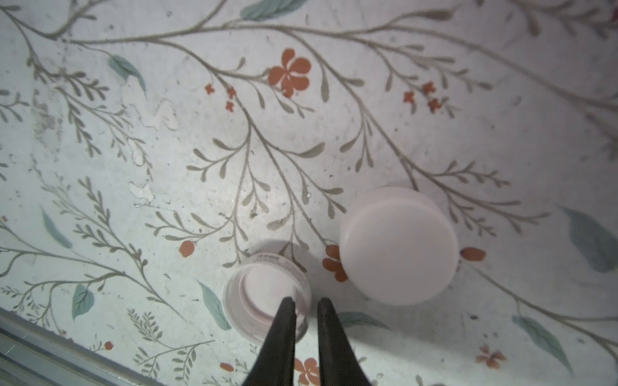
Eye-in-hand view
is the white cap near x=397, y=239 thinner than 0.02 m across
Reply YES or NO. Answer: NO
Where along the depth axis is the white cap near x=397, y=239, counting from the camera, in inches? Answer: Around 3.0 in.
